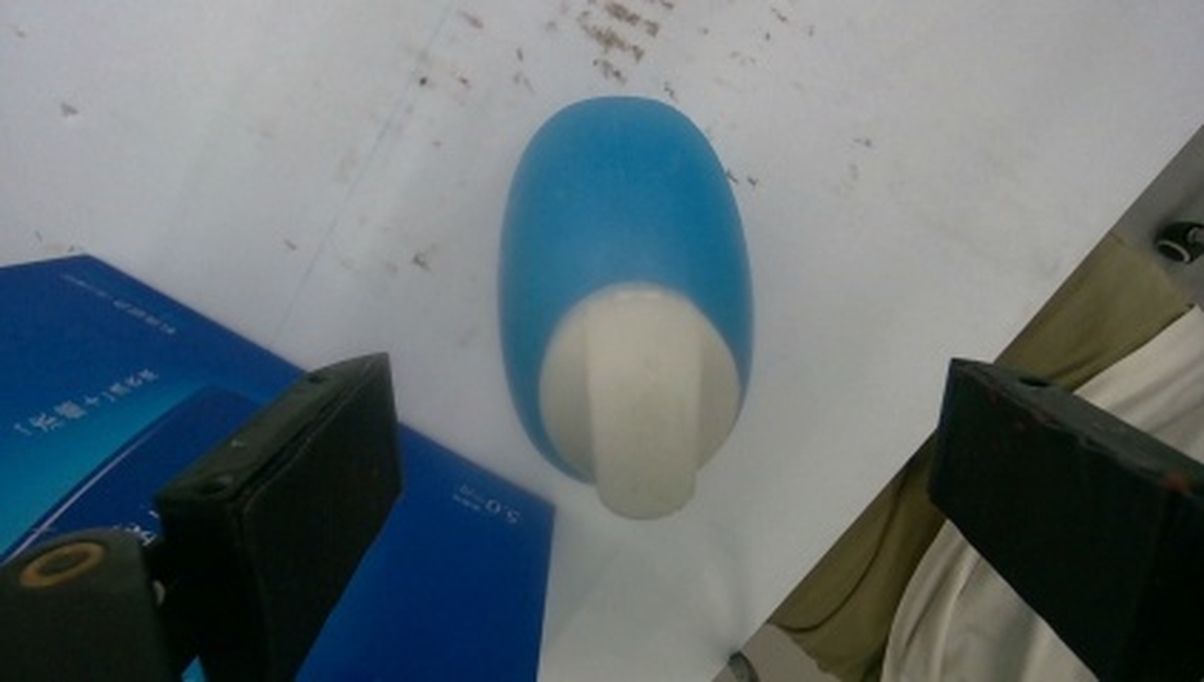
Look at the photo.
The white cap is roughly 1.3 inches across.
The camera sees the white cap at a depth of 3.6 inches.
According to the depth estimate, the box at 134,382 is 8.8 inches from the camera.
